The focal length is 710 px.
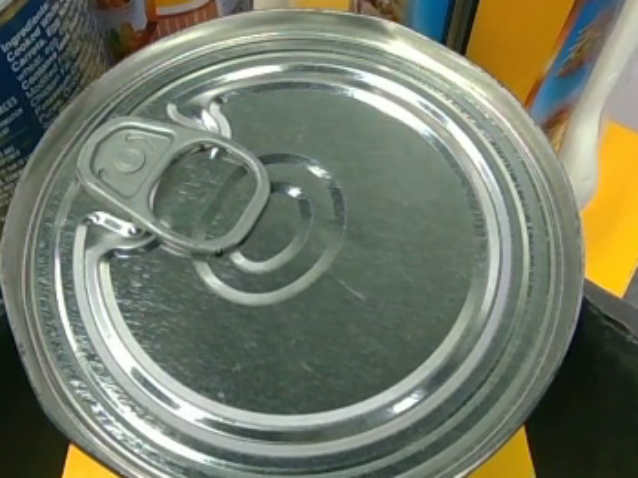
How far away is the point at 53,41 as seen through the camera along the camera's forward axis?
14.5cm

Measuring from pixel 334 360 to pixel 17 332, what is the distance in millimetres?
43

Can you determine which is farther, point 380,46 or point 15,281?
point 380,46

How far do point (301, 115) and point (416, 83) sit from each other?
20 mm

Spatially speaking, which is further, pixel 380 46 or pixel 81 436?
pixel 380 46

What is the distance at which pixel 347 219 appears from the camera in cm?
10.9

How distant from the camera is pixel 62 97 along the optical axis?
156 mm

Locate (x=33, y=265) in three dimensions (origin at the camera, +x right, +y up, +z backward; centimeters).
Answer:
(-4.1, -0.4, -10.2)

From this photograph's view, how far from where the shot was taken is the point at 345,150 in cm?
11.4

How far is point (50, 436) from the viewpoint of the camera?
0.393 feet

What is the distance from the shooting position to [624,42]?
150 mm

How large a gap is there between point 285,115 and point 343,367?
0.043m

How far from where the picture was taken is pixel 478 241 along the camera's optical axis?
10.6cm

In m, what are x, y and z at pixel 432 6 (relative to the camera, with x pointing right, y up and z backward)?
(0.024, 0.049, -0.146)

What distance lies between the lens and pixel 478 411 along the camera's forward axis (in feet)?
0.315

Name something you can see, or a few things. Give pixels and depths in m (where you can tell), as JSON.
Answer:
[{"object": "yellow counter", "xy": [609, 183]}, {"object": "pull-tab can", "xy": [298, 238], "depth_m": 0.108}]

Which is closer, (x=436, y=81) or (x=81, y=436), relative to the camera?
(x=81, y=436)
